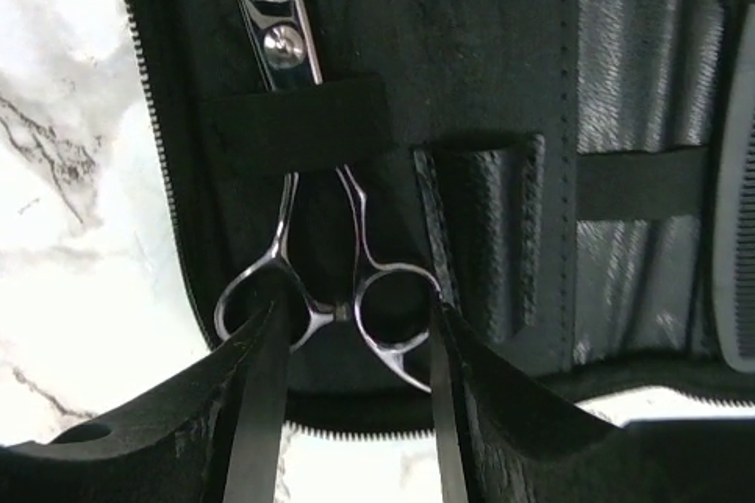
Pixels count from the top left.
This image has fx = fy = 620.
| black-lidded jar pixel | black-lidded jar not visible |
| scissors in view | yep |
